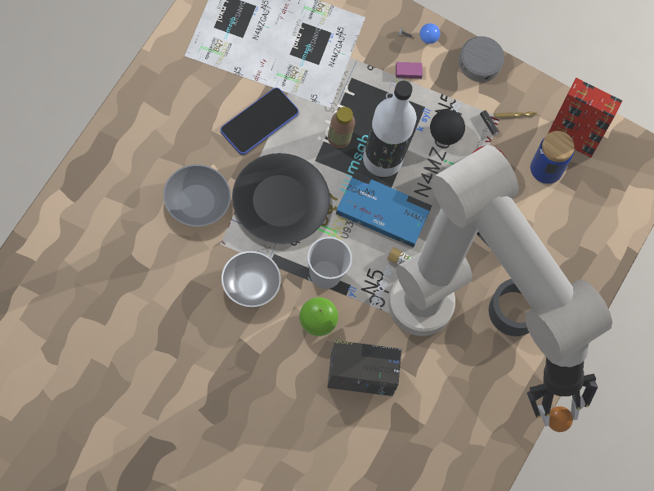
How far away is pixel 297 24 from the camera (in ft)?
11.308

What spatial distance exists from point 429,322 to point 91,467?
0.655m

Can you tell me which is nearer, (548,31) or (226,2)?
(226,2)

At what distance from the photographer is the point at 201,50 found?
11.181 feet

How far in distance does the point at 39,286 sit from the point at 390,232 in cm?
64.8

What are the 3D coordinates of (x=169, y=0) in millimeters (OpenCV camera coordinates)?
(-376, -585, 4247)

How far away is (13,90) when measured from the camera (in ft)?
13.535

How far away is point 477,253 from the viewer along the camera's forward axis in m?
3.311

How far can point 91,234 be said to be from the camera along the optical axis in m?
3.254

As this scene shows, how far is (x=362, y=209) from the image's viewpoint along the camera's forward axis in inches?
129.87

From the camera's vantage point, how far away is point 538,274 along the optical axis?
106.57 inches

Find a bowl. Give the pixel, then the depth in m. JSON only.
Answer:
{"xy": [251, 279], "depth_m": 3.247}

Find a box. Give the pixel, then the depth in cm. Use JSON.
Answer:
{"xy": [383, 209], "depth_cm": 330.2}

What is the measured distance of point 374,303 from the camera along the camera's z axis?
3.256m

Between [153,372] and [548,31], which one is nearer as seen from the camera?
[153,372]

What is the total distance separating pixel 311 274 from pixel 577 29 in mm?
1405

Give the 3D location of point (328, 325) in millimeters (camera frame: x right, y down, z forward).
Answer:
(2, 142, 3176)

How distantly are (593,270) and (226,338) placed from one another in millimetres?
700

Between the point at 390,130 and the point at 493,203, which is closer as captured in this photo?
the point at 493,203
